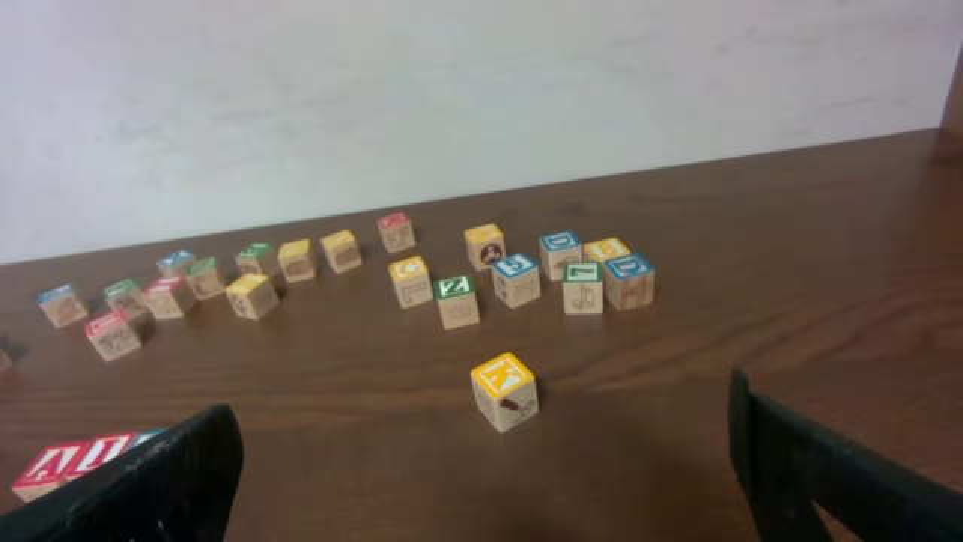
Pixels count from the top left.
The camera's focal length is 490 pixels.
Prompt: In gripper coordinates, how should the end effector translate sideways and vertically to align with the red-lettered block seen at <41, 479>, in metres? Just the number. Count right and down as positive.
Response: (-0.251, 0.155)

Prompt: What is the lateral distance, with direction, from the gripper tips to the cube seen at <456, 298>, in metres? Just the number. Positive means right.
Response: -0.018

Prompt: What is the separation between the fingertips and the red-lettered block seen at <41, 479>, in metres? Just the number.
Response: 0.322

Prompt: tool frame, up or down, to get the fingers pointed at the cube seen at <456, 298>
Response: down

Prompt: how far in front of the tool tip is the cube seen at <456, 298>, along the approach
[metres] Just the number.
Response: 0.266

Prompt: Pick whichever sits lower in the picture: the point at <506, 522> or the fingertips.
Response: the point at <506, 522>

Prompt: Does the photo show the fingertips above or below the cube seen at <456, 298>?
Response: below

